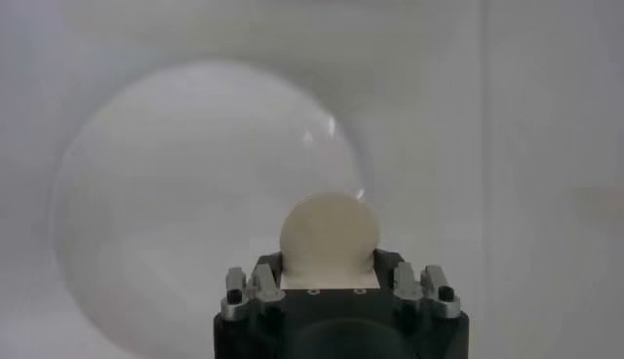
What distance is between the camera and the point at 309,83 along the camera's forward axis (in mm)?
388

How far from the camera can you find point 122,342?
317 mm

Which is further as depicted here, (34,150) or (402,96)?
(402,96)

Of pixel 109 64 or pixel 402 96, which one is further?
pixel 402 96

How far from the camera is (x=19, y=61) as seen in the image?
0.303 metres

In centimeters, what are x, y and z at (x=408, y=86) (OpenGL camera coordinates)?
(12.3, 12.9, -42.8)

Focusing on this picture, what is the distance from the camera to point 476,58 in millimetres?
463

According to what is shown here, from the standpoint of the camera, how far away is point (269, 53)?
1.229 ft

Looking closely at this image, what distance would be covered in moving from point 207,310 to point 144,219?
116mm

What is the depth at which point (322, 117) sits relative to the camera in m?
0.370

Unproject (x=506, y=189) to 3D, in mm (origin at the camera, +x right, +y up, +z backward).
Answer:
(278, -9, -469)

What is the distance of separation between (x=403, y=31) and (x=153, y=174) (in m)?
0.355

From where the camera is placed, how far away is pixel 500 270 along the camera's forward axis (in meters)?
0.466

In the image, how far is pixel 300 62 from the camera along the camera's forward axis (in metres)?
0.385

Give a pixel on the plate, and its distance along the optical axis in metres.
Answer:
(175, 196), 0.338 metres

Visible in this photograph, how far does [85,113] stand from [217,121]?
12.7 centimetres

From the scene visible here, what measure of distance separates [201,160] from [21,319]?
21.9 cm

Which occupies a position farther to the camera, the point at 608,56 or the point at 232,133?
the point at 608,56
